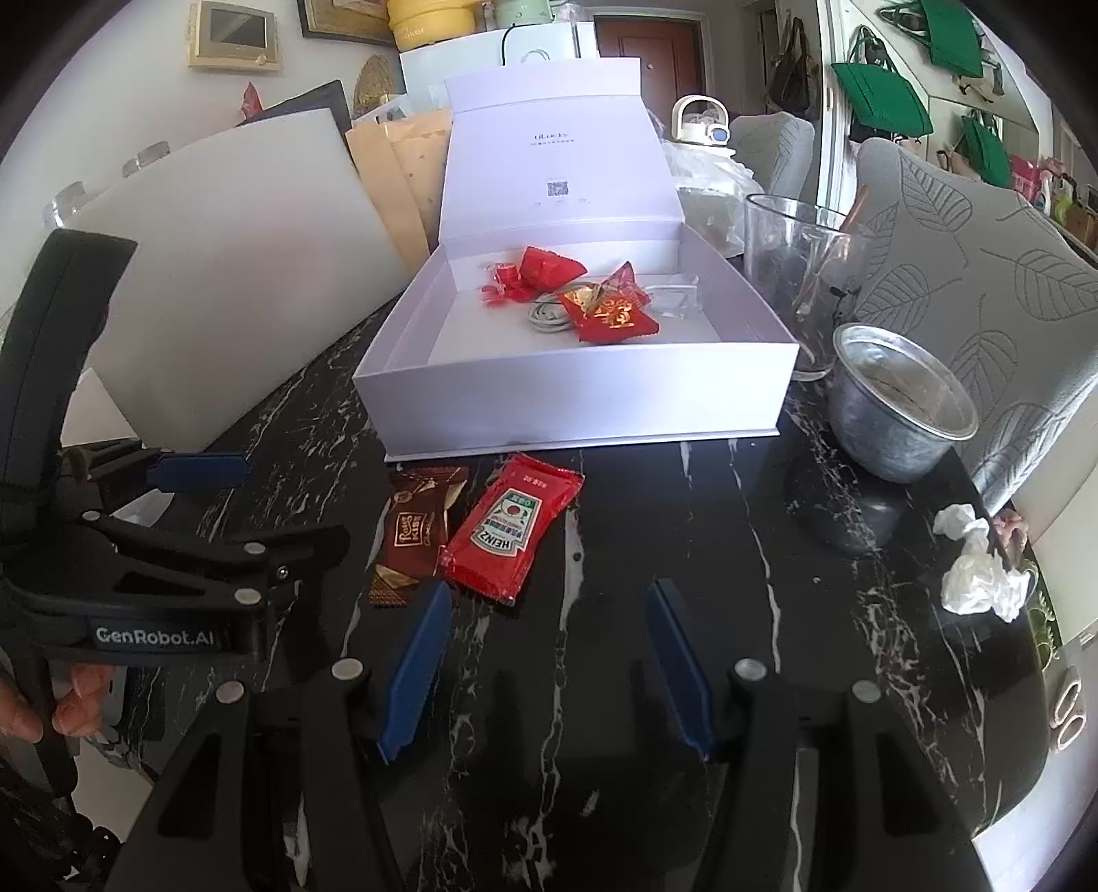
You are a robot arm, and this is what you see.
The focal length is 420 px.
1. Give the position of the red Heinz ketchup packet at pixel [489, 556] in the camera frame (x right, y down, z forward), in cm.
(-2.3, 3.3, 16.9)
